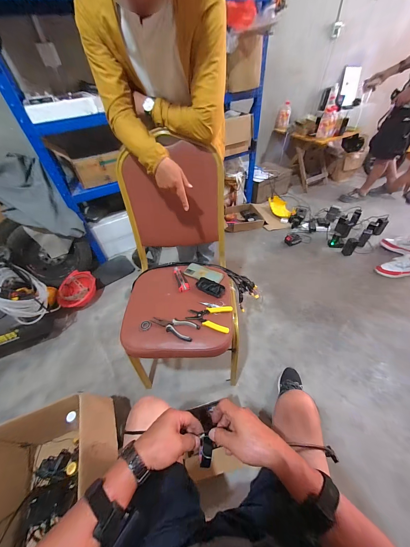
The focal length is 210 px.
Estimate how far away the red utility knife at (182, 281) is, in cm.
83.5
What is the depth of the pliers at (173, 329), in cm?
68.2
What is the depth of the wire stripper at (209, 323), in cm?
69.6
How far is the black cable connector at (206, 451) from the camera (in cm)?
39.6
